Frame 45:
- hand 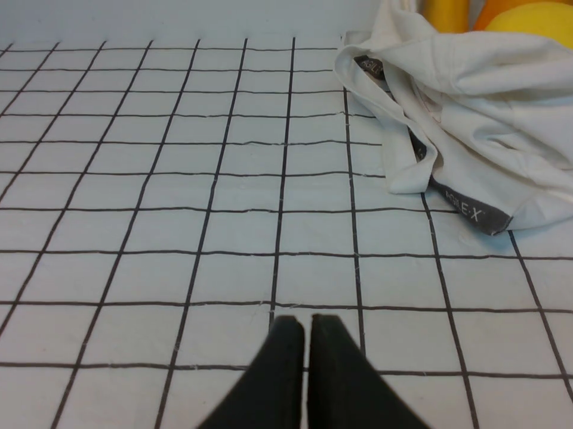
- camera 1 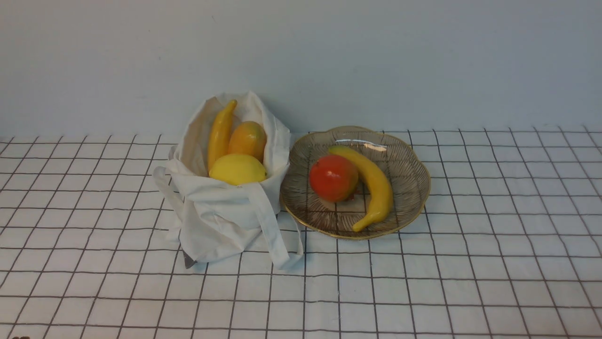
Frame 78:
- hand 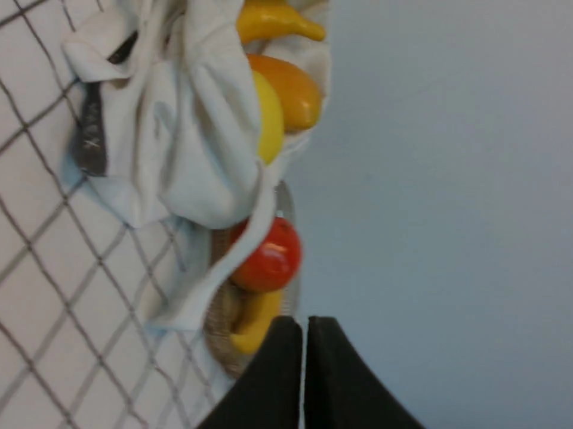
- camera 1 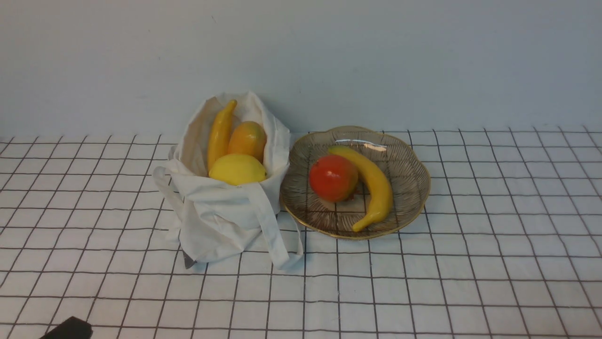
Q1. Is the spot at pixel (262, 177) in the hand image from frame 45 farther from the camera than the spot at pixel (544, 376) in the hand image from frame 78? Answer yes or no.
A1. No

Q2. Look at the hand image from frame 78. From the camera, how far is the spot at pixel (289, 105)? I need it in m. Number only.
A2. 0.420

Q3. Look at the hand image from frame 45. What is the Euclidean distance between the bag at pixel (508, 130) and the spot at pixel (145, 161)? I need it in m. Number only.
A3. 0.246

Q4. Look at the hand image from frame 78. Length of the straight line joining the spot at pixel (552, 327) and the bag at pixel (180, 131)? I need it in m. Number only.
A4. 0.581

